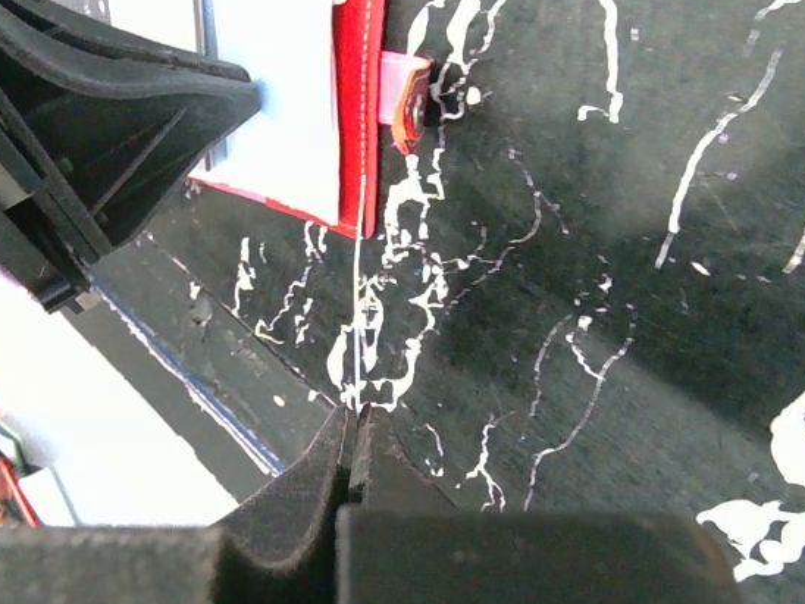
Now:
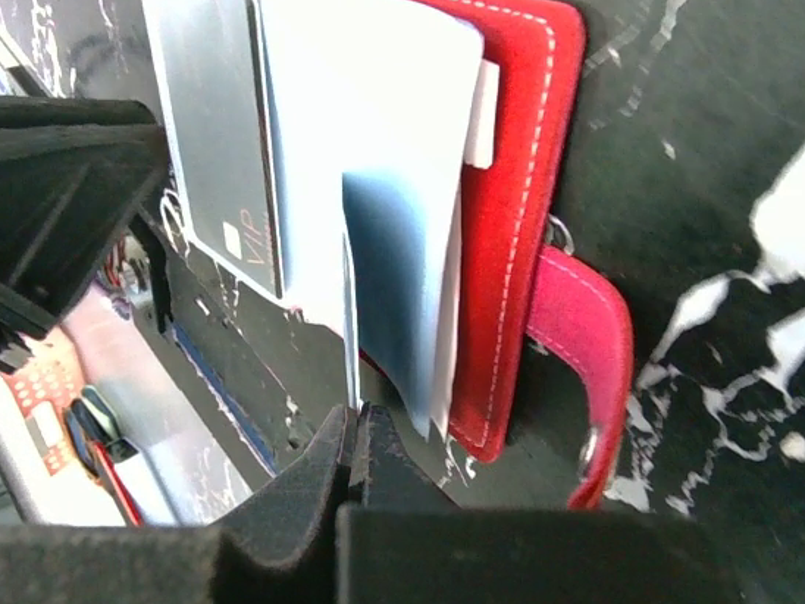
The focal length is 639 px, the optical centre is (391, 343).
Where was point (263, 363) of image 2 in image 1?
[171, 260]
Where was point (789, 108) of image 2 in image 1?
out of view
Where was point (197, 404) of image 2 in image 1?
[110, 352]
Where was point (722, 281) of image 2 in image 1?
[425, 16]
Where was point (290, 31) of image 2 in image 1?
out of view
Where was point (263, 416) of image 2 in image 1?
[171, 322]
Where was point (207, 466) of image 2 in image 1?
[118, 424]
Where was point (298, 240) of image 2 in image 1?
hidden
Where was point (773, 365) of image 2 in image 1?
[455, 55]
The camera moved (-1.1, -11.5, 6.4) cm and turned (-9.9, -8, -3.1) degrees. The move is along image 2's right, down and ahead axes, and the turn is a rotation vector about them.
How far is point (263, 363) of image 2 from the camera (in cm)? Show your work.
Same point in image 1: (171, 260)
Lens distortion: small
With the camera's turn undone = (171, 260) rotated by (9.9, 8, 3.1) degrees = (268, 140)
Parallax in y = 140 - 363 = -223 px
Pixels from centre = 140 - 343 = -203 px
Depth = (focal length * move down - pixels from centre * move ahead) / parallax = (639 * (-11.5) - (-203) * 6.4) / (-223) = (-7348.5 - (-1299.2)) / (-223) = -6049.3 / (-223) = 27.1 cm
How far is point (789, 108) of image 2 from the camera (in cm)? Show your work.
Same point in image 1: out of view, so can't triangulate
Estimated depth ≈ 8.2 cm
